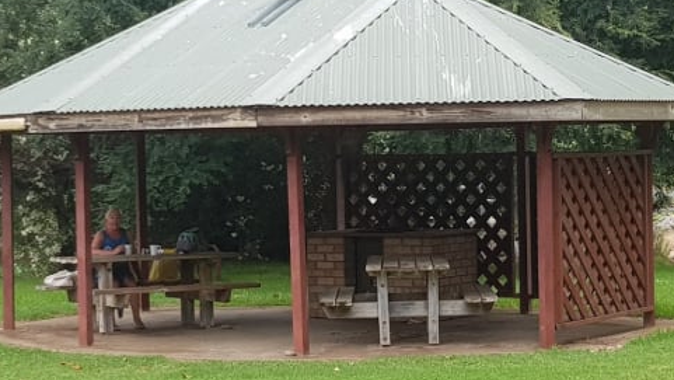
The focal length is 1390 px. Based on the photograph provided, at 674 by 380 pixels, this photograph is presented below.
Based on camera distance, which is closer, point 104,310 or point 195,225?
point 104,310

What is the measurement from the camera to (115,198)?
76.1ft

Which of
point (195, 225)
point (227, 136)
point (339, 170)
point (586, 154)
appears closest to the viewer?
point (586, 154)

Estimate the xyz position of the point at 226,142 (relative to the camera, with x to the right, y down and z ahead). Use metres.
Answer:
(-1.84, -0.79, 23.27)

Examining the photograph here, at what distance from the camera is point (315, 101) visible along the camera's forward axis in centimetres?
1209

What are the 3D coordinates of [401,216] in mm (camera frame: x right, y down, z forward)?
(798, 330, 17168)

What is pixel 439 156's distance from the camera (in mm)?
17056

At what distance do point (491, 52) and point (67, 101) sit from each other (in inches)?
162

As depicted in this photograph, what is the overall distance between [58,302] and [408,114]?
948cm

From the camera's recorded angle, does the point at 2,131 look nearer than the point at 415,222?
Yes

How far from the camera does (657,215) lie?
34.3m

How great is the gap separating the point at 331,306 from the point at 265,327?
2.69 meters

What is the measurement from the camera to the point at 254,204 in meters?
26.7

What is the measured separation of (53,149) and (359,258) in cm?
1107

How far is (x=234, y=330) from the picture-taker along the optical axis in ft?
51.1

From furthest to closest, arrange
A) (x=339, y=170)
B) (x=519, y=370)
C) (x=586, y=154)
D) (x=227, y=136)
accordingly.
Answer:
1. (x=227, y=136)
2. (x=339, y=170)
3. (x=586, y=154)
4. (x=519, y=370)

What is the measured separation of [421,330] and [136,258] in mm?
3120

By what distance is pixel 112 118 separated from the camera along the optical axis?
509 inches

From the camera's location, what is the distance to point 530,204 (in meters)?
16.5

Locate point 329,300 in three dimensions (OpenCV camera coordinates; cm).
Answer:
(-7, 107, 1344)

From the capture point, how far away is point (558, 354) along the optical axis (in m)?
12.3

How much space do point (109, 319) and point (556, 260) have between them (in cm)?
535
